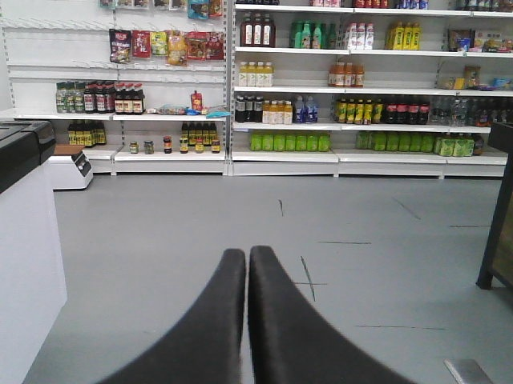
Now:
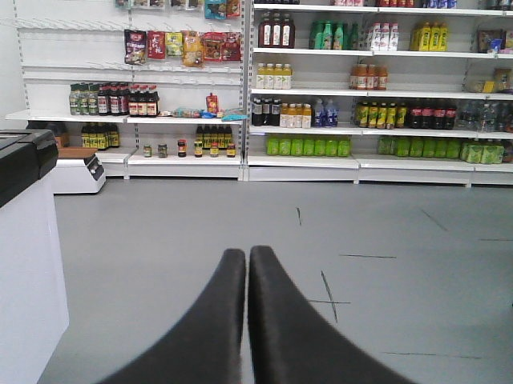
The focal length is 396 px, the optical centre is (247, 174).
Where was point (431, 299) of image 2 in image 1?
[402, 279]
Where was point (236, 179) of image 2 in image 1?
[221, 174]
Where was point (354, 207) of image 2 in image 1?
[334, 199]
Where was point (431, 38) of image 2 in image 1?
[404, 37]
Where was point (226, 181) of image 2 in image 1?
[211, 176]
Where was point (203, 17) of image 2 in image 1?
[187, 17]
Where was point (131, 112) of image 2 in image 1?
[117, 109]
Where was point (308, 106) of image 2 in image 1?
[289, 102]
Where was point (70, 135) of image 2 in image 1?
[56, 133]
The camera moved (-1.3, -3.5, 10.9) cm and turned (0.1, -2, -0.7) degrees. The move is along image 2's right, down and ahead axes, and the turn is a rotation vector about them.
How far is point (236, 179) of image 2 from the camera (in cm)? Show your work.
Match in image 1: (221, 174)
Lens distortion: small
With the camera's turn undone = (221, 174) rotated by (-0.1, 2, 0.7) degrees = (235, 174)
Shift in y = 174 - 179 = -5 px, too small to triangulate
Estimated depth ≈ 313.3 cm
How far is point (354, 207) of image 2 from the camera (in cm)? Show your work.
Match in image 1: (334, 199)
Lens distortion: small
With the camera's turn undone = (334, 199) rotated by (-0.1, 2, 0.7) degrees = (348, 201)
Shift in x = 348 - 354 = -6 px, too small to triangulate
Estimated depth ≈ 266.8 cm
